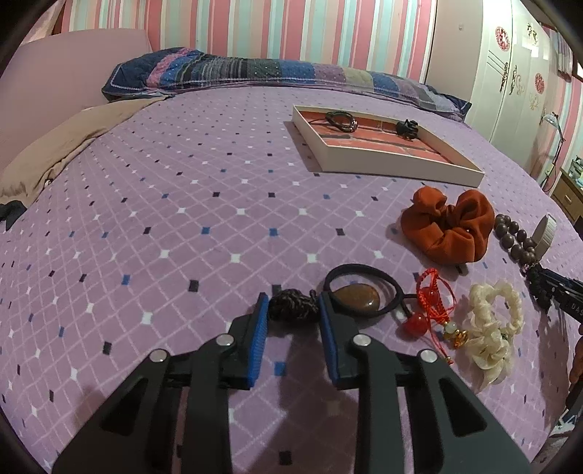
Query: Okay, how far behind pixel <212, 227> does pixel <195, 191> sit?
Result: 3.6 centimetres
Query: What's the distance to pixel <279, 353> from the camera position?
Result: 11.0 centimetres
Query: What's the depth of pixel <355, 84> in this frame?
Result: 91.2 centimetres
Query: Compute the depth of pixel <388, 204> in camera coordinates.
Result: 22.1 centimetres
